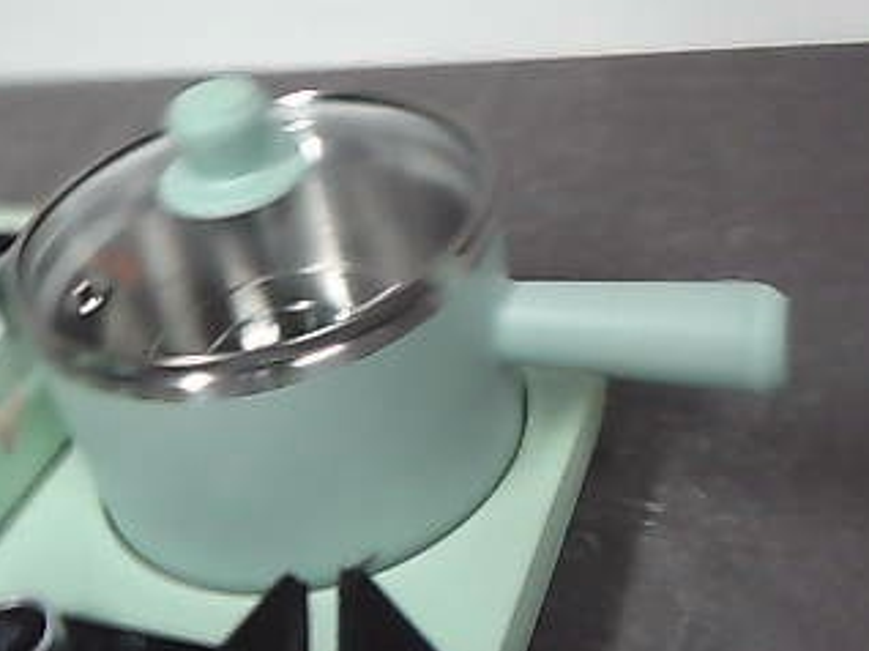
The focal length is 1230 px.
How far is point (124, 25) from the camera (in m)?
0.887
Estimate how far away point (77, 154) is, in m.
0.807
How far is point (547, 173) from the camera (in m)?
0.655
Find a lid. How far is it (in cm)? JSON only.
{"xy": [260, 242], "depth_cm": 40.2}
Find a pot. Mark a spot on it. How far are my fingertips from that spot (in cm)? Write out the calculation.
Where the fingertips would meet: pixel (327, 614), depth ≈ 12.3 cm
Pot: pixel (269, 307), depth ≈ 40.2 cm
Ahead = object depth − fingertip depth = 40.2 − 12.3 = 27.9 cm
Right of the fingertips ≈ -1.7 cm
Down from the fingertips ≈ -3.3 cm
Straight-line distance = √(ahead² + right² + down²) = √(27.9² + (-1.7)² + (-3.3)²) = 28.1 cm
